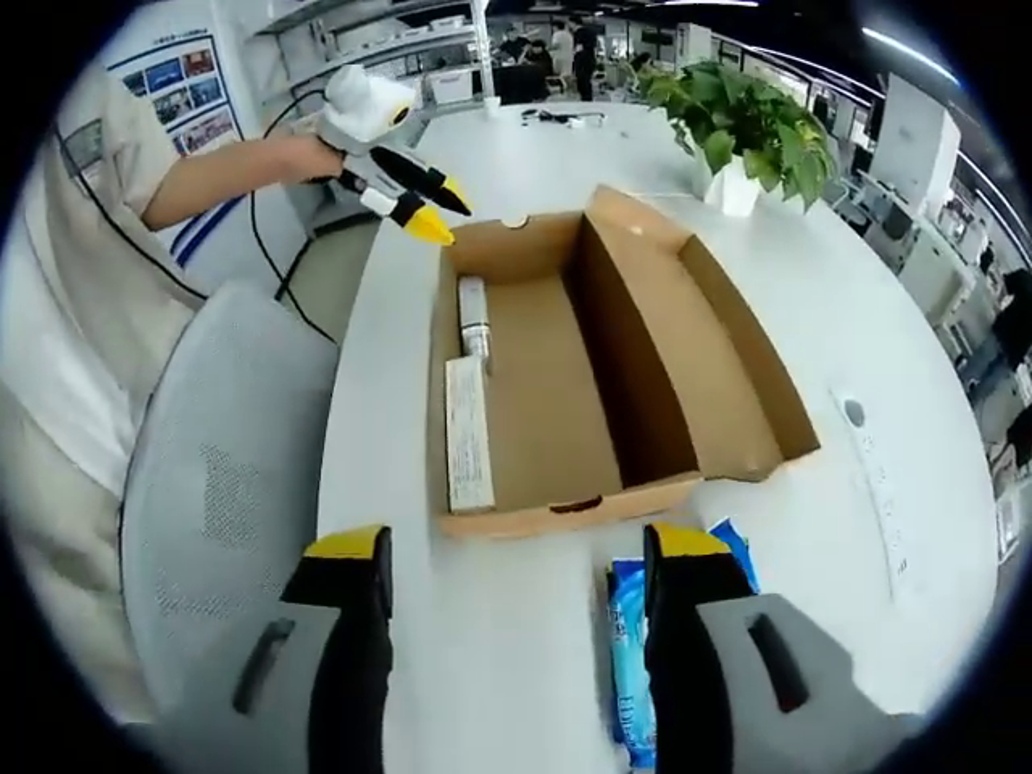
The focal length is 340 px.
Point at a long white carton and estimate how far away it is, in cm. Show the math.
Location: (468, 432)
Edge pixels: (447, 435), (487, 431)
Size in pixels = √((487 − 447)² + (435 − 431)²) = 40 px
Actual size ≈ 2.7 cm
Distance from the camera = focal length × actual size ÷ size in pixels = 340 × 2.7 ÷ 40 = 23.0 cm
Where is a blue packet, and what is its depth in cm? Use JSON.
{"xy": [632, 658], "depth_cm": 15.4}
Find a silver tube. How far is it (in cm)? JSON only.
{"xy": [473, 312], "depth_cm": 33.5}
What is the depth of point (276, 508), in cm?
24.6
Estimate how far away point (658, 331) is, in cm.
23.6
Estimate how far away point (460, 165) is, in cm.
68.5
